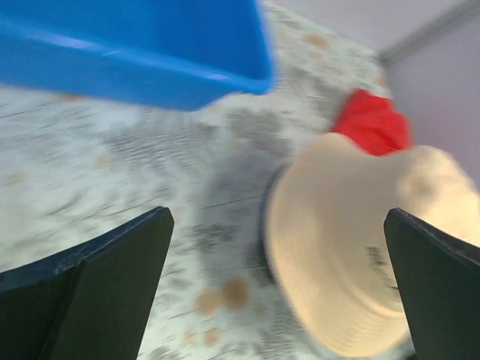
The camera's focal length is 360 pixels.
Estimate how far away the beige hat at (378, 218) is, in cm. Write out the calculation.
Actual size ~ 21.0 cm
Edge pixels: (292, 307), (443, 152)
Size in pixels = sqrt((443 - 292)**2 + (307 - 152)**2) = 216 px
Depth = focal length * actual size / size in pixels = 360 * 21.0 / 216 = 35.0 cm
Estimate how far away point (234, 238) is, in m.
0.457
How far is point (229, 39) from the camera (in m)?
0.463
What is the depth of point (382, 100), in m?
0.768
